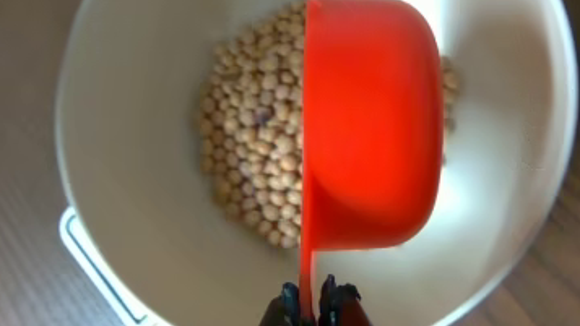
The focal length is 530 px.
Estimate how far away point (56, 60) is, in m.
0.315
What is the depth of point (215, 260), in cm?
20.5
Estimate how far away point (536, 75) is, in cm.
15.9
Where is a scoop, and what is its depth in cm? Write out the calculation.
Pixel: (374, 132)
Opposite edges: (303, 155), (441, 157)
Size in pixels = sqrt((441 - 303)**2 + (157 - 155)**2) = 138 px
True size ~ 2.7 cm
Distance from the camera = focal length * true size / size in pixels = 530 * 2.7 / 138 = 10.4 cm
